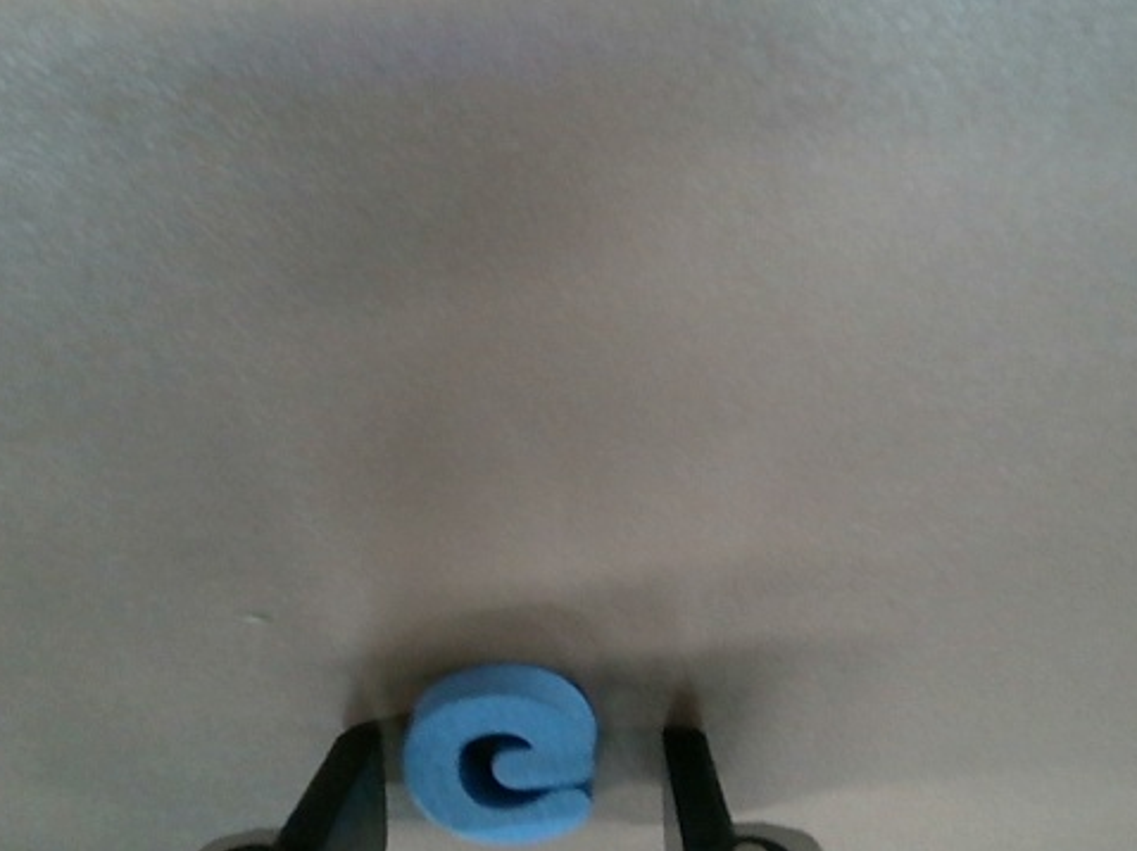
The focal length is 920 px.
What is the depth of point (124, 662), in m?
0.147
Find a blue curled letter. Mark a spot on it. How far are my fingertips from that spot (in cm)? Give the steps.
Where the fingertips would meet: pixel (520, 776), depth: about 16.4 cm
Blue curled letter: pixel (498, 759), depth: about 14.4 cm
Ahead = object depth - fingertip depth = 14.4 - 16.4 = -2.0 cm
Right of the fingertips: about -0.2 cm
Down from the fingertips: about -1.0 cm
Straight-line distance = sqrt(ahead^2 + right^2 + down^2) = sqrt((-2.0)^2 + (-0.2)^2 + (-1.0)^2) = 2.2 cm
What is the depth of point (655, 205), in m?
0.118
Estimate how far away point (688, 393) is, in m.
0.128
